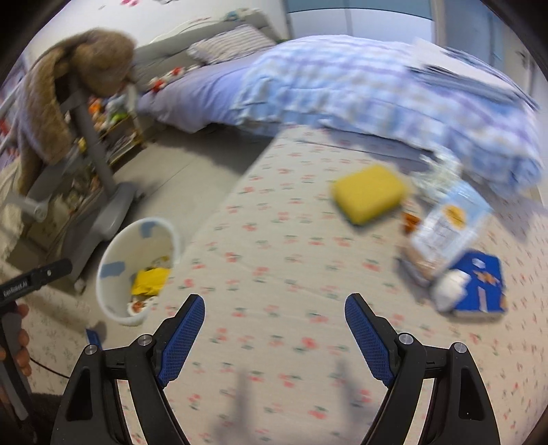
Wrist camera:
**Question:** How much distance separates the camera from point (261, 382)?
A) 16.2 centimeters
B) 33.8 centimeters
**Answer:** A

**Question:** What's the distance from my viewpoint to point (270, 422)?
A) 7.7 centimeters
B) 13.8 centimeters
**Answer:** B

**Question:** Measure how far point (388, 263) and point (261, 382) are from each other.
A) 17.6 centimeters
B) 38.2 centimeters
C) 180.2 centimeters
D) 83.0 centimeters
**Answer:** A

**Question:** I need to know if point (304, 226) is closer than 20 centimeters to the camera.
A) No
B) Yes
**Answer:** A

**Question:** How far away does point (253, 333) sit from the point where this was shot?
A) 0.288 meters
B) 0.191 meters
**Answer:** B

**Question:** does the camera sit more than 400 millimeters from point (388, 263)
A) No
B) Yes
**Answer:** A

